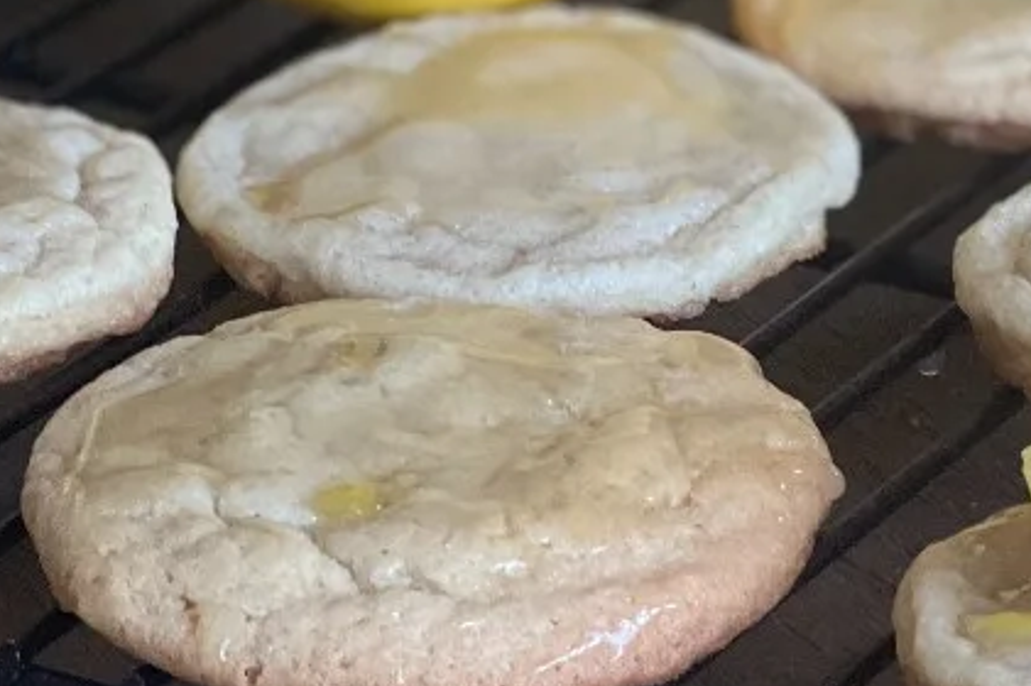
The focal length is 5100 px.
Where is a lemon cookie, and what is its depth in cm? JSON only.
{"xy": [424, 503], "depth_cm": 42.8}
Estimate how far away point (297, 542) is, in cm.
42.4
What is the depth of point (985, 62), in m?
0.51
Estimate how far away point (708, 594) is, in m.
0.43
